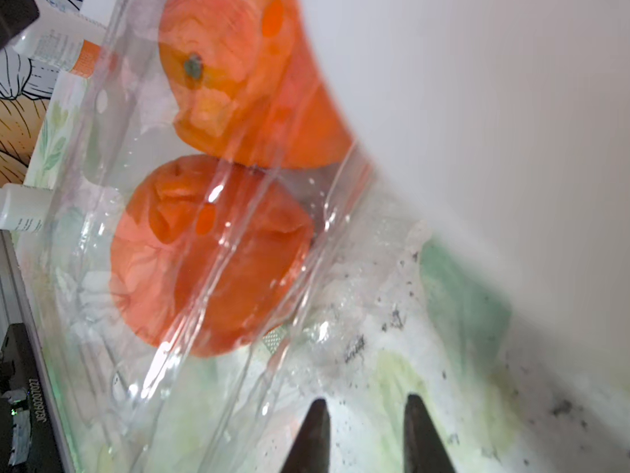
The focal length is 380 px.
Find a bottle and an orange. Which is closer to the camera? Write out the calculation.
Bottle: pixel (12, 205), depth ≈ 29.9 cm
Orange: pixel (256, 110), depth ≈ 13.1 cm
Comparison: 13.1 < 29.9
Closer to the camera: orange
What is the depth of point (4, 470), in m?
0.283
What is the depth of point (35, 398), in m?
0.311
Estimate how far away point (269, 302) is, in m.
0.150
